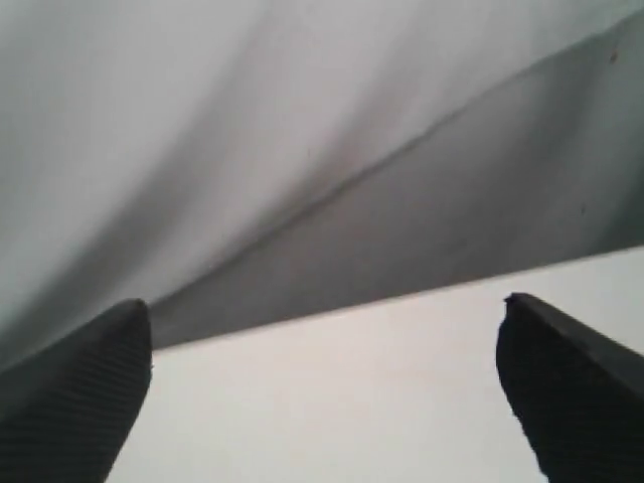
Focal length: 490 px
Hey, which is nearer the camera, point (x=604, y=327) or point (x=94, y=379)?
point (x=94, y=379)

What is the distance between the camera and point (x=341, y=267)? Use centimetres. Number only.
81.1

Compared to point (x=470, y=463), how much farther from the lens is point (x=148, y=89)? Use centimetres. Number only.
20.8

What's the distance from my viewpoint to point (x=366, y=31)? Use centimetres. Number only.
65.6

